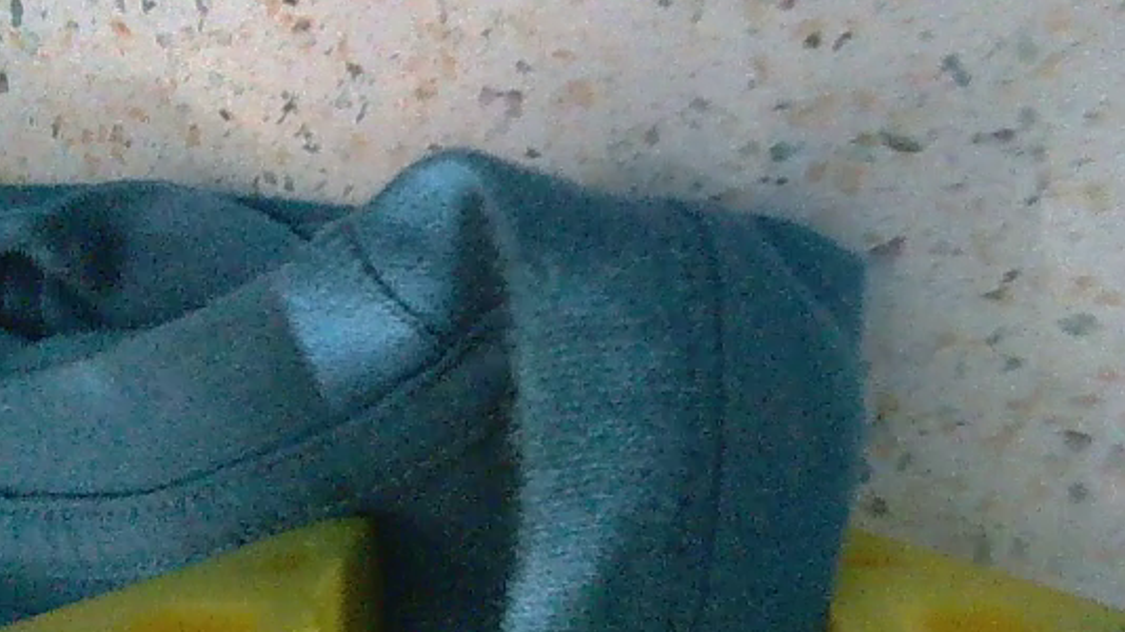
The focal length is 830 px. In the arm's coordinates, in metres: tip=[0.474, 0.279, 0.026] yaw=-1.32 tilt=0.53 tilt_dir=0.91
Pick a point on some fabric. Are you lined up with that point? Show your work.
Fabric: pixel (582, 399)
Spot straight below the gripper: (567, 557)
Gap right in the image ≈ 0.009 m
Gap up in the image ≈ 0.023 m
Image right, in the arm's axes = (cos(yaw), sin(yaw)) = (cos(-1.32), sin(-1.32)) = (0.248, -0.969)
Image up, in the arm's axes = (-sin(yaw), cos(yaw)) = (0.969, 0.248)
Move = gap right × image right + gap up × image up = 0.009 × (0.248, -0.969) + 0.023 × (0.969, 0.248) = (0.025, -0.003) m
New position = tip + move = (0.474, 0.279) + (0.025, -0.003) = (0.499, 0.276) m
Distance to move = √(0.025² + (-0.003)²) = 0.025 m
Lined up (within 0.02 m)? 0.025 ≥ 0.02, so no
